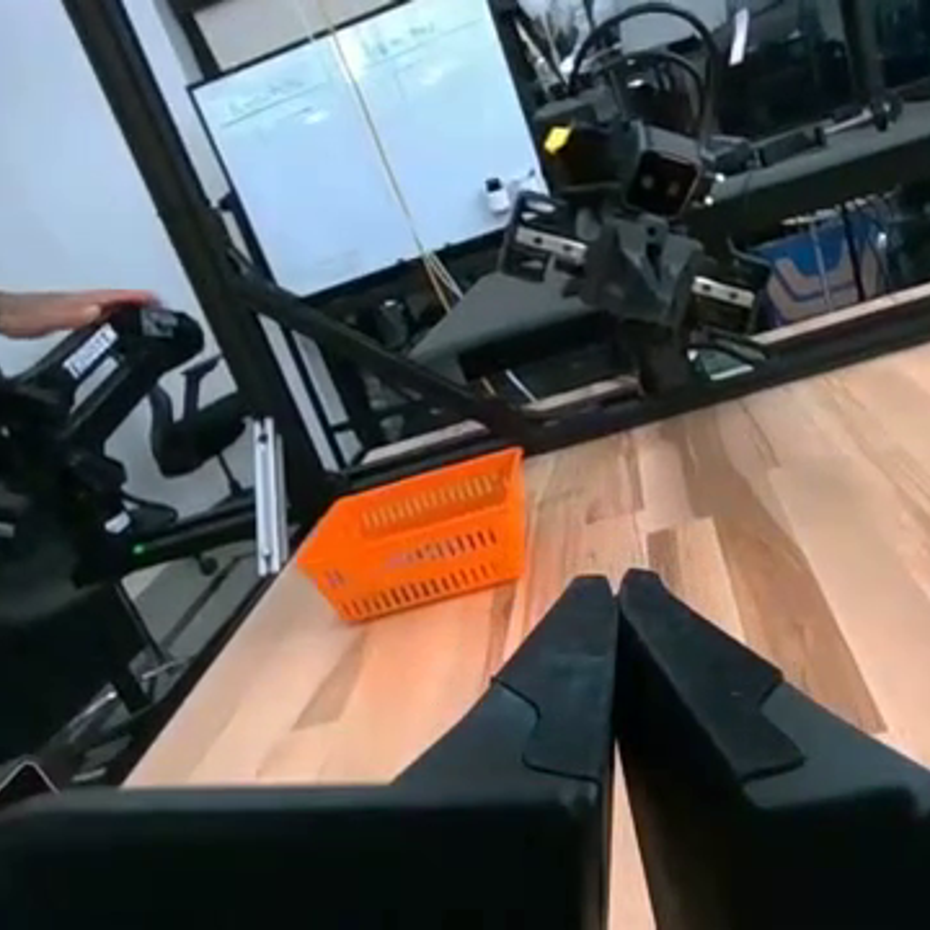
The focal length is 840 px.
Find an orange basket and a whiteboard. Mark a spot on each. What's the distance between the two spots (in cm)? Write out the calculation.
Orange basket: at (417, 541), depth ≈ 54.2 cm
Whiteboard: at (424, 60), depth ≈ 281.4 cm
Offset in the image plane ≈ 145.5 cm
Depth offset = 281.4 − 54.2 = 227.2 cm
Straight-line distance = √(offset in the image plane² + depth offset²) = √(145.5² + 227.2²) = 269.8 cm
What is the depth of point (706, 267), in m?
0.58
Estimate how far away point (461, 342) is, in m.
1.11
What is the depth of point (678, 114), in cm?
59.2
